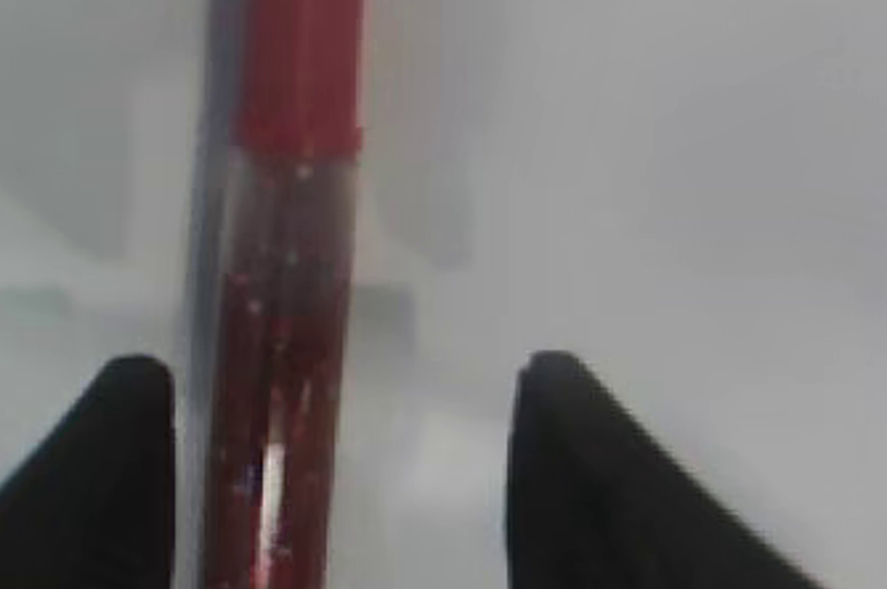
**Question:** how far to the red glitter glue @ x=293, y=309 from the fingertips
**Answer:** 22mm

